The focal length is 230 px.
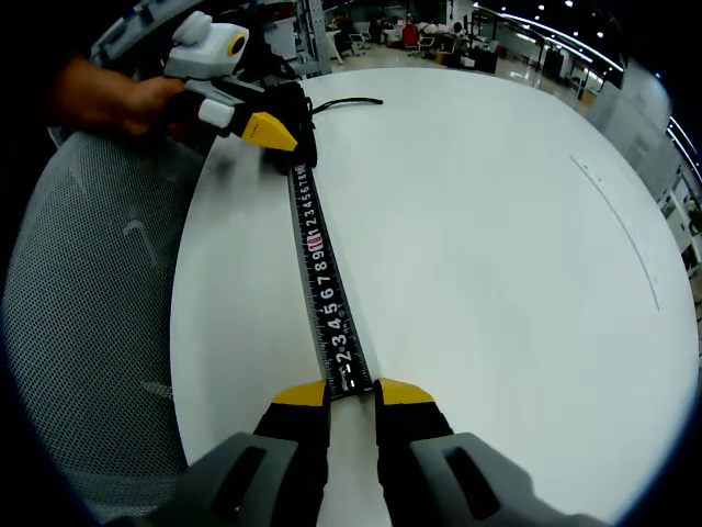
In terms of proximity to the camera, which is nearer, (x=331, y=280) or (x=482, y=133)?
(x=331, y=280)

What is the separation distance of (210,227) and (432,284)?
0.212 metres

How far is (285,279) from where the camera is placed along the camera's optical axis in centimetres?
16.5

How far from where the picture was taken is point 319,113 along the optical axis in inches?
11.38

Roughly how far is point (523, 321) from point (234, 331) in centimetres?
21.2

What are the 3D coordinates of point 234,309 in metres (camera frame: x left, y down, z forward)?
(0.091, 0.028, 0.157)

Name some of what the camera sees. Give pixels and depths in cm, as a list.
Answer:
- dark blade [325, 284]: 14.8 cm

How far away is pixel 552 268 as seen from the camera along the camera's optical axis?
150mm

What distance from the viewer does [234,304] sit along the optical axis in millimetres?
158

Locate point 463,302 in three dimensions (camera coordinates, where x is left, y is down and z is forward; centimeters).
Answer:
(-7.4, 2.1, 14.6)

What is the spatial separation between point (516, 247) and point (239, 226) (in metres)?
0.246

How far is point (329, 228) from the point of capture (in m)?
0.182

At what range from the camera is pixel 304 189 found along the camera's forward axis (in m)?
0.192

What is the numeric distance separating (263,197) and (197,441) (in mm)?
228

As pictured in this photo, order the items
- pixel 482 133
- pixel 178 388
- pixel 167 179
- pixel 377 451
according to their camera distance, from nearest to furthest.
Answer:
1. pixel 377 451
2. pixel 178 388
3. pixel 167 179
4. pixel 482 133

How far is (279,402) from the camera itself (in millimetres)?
82

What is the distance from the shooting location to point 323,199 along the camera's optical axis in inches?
7.81

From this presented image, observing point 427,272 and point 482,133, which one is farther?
point 482,133
